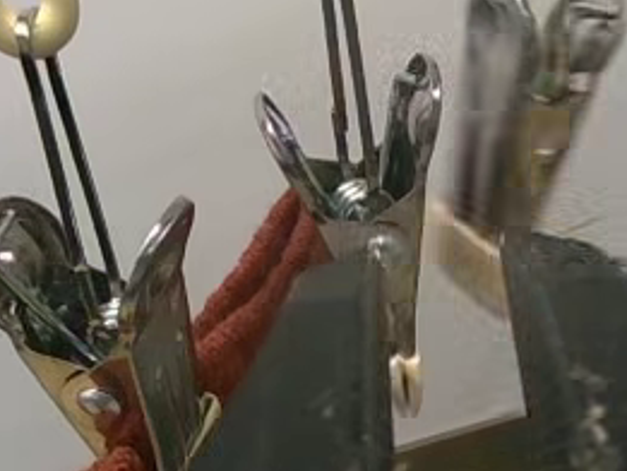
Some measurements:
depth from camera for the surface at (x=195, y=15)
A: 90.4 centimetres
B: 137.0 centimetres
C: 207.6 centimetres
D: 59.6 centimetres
D
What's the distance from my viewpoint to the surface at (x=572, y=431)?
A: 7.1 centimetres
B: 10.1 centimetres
A
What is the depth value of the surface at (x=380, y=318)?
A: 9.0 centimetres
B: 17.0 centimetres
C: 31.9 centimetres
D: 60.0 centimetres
A
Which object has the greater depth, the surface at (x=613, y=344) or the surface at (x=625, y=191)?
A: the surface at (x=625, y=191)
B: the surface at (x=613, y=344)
A
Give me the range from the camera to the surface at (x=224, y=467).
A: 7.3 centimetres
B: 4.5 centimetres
A
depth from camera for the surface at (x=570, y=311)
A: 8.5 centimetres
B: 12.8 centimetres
A
